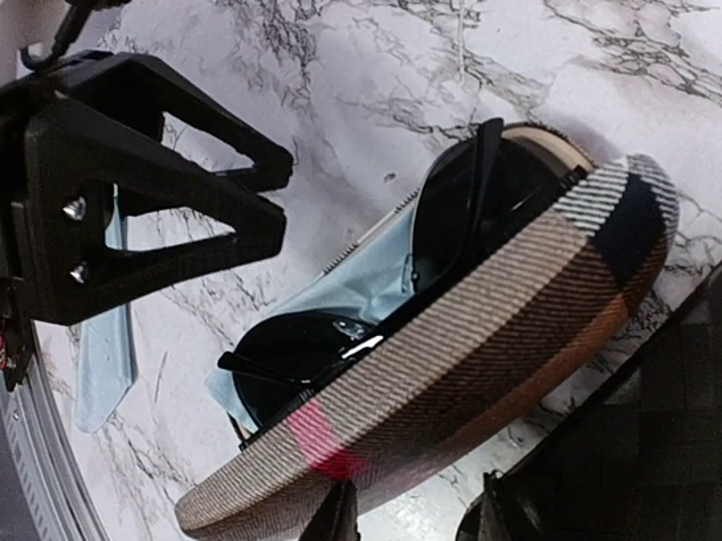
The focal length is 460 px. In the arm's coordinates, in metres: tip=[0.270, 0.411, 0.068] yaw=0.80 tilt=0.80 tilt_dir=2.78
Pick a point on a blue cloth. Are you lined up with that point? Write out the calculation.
Blue cloth: at (103, 368)
Spot straight below the gripper: (481, 466)
Offset right in the picture ≈ -0.229 m
Offset up in the picture ≈ 0.033 m
Picture right, in the arm's axes = (cos(yaw), sin(yaw)) = (cos(0.80), sin(0.80)) = (0.697, 0.717)
Picture up, in the arm's axes = (-sin(yaw), cos(yaw)) = (-0.717, 0.697)
Move = offset right × picture right + offset up × picture up = -0.229 × (0.697, 0.717) + 0.033 × (-0.717, 0.697) = (-0.183, -0.141) m
Target = tip + move = (0.270, 0.411) + (-0.183, -0.141) = (0.087, 0.270) m
Distance to move = √((-0.183)² + (-0.141)²) = 0.231 m
Lined up (within 0.02 m)? 0.231 ≥ 0.02, so no
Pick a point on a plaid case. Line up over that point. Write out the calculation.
Plaid case: at (469, 365)
Spot straight below the gripper: (481, 466)
Offset right in the picture ≈ 0.017 m (measured in the arm's xy plane; from this camera angle, the point appears left of the landing spot)
Offset up in the picture ≈ 0.031 m
Picture right, in the arm's axes = (cos(yaw), sin(yaw)) = (cos(0.80), sin(0.80)) = (0.697, 0.717)
Picture up, in the arm's axes = (-sin(yaw), cos(yaw)) = (-0.717, 0.697)
Move = offset right × picture right + offset up × picture up = 0.017 × (0.697, 0.717) + 0.031 × (-0.717, 0.697) = (-0.010, 0.034) m
Target = tip + move = (0.270, 0.411) + (-0.010, 0.034) = (0.260, 0.445) m
Distance to move = √((-0.010)² + 0.034²) = 0.035 m
Lined up already (within 0.02 m)? 0.035 ≥ 0.02, so no
